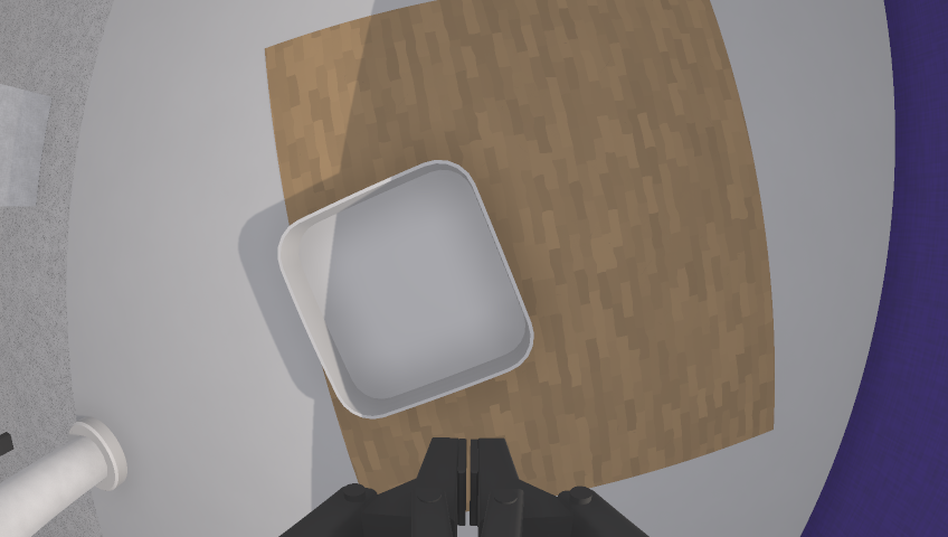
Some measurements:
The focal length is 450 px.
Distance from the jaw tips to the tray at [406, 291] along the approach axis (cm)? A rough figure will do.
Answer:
24 cm.
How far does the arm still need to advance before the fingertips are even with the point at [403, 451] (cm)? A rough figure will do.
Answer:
24 cm from the fingertips.
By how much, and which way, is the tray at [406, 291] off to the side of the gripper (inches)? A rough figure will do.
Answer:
About 2 in left.
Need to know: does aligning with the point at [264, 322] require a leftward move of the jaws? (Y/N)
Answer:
Y
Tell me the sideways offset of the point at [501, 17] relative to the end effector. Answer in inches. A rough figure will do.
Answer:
From here, 1 in right.
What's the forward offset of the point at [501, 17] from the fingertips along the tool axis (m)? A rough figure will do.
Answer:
Something like 0.25 m.
